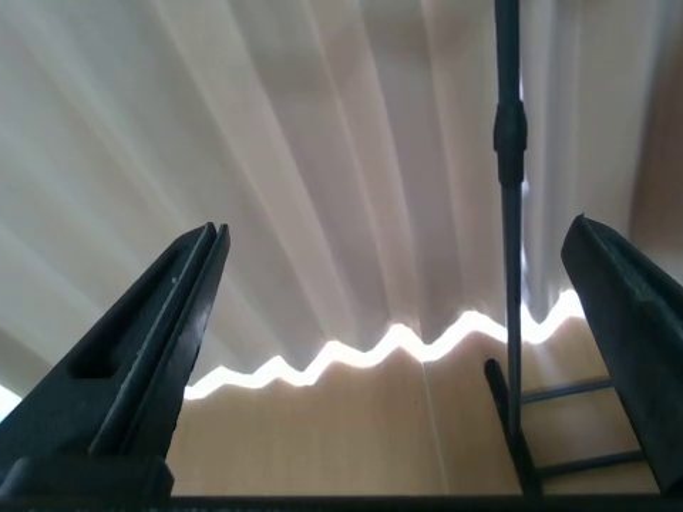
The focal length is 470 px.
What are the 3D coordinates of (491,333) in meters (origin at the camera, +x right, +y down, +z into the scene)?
(0.380, 0.196, 1.174)

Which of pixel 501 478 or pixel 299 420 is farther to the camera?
pixel 299 420

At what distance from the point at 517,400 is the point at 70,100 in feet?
2.99

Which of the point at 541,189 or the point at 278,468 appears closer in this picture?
the point at 541,189

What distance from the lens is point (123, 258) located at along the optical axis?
3.182ft

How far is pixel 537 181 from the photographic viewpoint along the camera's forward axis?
2.720 ft

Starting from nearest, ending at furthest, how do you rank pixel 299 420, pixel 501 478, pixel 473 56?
pixel 473 56, pixel 501 478, pixel 299 420

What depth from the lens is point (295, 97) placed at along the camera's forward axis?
730 millimetres

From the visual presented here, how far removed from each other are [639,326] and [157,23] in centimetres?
72.6

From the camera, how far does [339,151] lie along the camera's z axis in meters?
0.82

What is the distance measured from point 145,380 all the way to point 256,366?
4.029ft

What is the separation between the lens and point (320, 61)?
2.326 feet

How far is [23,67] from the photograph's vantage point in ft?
2.25

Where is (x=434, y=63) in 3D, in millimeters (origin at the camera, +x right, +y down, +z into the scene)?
(146, -303, 727)

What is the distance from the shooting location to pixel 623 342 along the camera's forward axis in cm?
12.2

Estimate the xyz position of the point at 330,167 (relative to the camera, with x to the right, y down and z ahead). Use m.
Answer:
(-0.019, -0.159, 0.834)

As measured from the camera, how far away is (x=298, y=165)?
31.78 inches

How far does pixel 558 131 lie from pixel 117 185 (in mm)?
766

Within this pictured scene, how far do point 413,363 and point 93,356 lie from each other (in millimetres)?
1143

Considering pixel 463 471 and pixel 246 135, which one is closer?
pixel 246 135

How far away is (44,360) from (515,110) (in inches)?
51.54

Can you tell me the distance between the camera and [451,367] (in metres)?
1.16

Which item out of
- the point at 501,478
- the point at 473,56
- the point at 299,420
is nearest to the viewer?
the point at 473,56
